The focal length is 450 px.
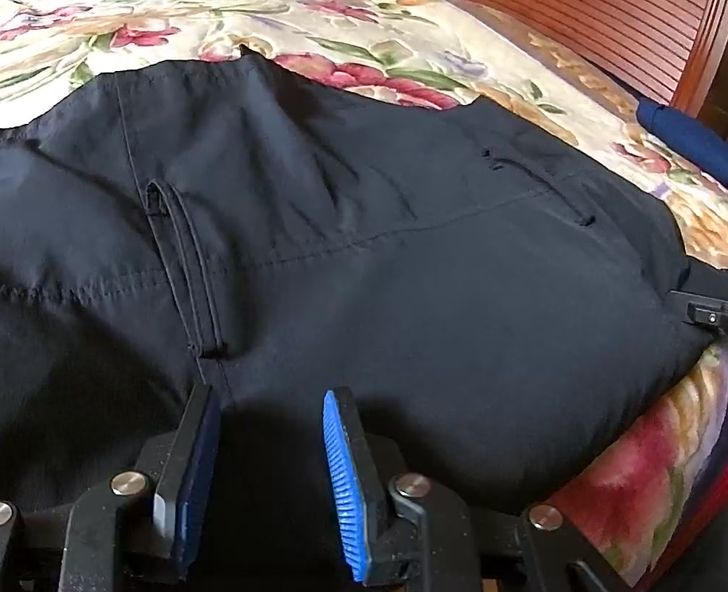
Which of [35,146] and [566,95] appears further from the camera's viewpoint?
[566,95]

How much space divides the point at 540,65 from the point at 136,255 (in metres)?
0.680

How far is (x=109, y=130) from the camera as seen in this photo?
19.7 centimetres

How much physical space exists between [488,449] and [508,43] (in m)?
0.714

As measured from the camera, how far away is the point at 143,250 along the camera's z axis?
15.3 cm

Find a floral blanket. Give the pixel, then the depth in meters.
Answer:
[139, 1], 0.556 meters

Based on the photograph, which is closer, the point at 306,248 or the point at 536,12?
the point at 306,248

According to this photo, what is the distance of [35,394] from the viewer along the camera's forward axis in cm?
9.9

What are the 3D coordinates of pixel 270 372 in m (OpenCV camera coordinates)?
(-0.029, 0.024, 0.137)

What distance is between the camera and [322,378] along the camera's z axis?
0.461 ft

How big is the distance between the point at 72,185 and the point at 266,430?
5.59 inches

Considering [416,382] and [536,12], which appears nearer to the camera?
[416,382]

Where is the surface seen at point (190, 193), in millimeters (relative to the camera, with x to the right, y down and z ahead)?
(-74, -45, 181)

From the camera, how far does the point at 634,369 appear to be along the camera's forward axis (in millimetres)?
160

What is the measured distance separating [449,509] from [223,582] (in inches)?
2.49

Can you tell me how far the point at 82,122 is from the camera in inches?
7.72

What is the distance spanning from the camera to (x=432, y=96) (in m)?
0.440

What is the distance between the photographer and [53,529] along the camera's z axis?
58 mm
